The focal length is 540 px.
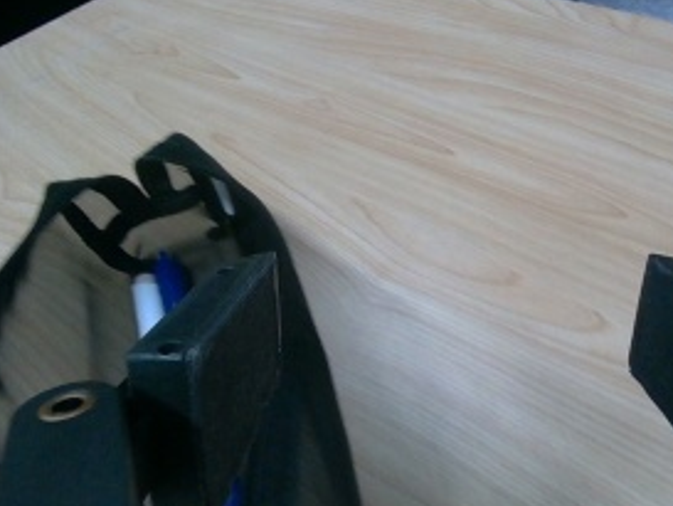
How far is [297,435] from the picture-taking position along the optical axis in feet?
0.462

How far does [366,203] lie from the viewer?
285 millimetres

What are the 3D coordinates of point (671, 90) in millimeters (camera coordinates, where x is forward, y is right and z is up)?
(298, 199, 97)

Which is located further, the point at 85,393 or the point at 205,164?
the point at 205,164

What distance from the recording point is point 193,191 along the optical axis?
26.5 centimetres

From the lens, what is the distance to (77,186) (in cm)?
23.0

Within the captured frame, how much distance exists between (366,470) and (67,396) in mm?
144

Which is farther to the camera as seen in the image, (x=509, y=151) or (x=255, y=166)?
(x=255, y=166)

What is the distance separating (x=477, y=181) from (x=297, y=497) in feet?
0.639

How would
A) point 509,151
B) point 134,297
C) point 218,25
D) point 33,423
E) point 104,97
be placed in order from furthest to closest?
1. point 218,25
2. point 104,97
3. point 509,151
4. point 134,297
5. point 33,423

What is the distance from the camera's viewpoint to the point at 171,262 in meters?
0.276

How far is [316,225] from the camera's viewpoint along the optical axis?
28.1 cm

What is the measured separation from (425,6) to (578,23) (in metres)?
0.118

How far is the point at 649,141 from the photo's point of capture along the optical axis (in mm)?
273

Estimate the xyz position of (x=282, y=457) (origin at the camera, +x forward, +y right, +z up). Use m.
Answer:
(0.138, -0.013, -0.052)

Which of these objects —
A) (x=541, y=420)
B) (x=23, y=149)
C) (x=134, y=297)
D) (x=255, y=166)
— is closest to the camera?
(x=541, y=420)

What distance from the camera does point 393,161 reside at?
0.303 meters

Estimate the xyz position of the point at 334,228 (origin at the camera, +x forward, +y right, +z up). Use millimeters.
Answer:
(277, 0, 12)

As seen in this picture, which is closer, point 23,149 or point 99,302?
point 99,302

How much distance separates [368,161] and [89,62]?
270 millimetres

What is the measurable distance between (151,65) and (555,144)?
30.7 cm

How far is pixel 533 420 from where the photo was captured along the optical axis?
7.53 inches

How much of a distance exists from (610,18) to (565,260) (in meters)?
0.228
